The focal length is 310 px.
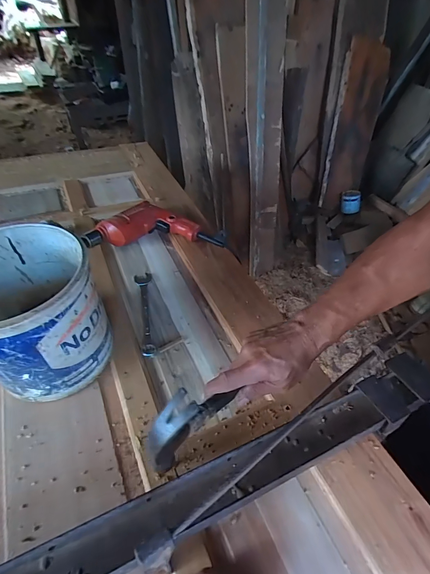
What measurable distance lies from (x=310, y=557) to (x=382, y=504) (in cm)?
11.3

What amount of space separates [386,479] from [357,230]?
5.159 feet

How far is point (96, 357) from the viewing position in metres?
0.453

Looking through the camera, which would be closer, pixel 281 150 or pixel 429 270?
pixel 429 270

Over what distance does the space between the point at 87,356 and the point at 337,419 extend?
36.2cm

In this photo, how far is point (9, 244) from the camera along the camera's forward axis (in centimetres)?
44.3

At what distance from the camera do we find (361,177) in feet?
6.712

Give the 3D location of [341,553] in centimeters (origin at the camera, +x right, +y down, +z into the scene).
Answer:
(14.5, 30.6, 35.1)

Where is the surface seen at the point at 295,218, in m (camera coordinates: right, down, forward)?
(0.484, -0.408, 1.830)

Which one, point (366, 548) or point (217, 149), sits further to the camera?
point (217, 149)

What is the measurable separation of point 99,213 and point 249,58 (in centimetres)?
86.8

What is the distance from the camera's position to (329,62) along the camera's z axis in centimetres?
162.9

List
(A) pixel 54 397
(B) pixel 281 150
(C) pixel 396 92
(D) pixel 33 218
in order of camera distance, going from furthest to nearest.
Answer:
1. (C) pixel 396 92
2. (B) pixel 281 150
3. (D) pixel 33 218
4. (A) pixel 54 397

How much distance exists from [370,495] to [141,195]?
2.729ft

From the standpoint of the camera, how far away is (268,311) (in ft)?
1.923

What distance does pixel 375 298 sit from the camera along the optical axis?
1.197 ft

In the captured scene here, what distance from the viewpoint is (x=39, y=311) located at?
32.7 cm

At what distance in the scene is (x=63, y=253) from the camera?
465mm

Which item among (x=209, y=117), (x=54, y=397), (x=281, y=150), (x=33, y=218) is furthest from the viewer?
(x=281, y=150)

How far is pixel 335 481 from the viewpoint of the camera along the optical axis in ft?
1.290

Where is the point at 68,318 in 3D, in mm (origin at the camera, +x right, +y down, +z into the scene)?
(-176, 39, 369)

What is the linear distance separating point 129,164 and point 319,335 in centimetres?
88.6
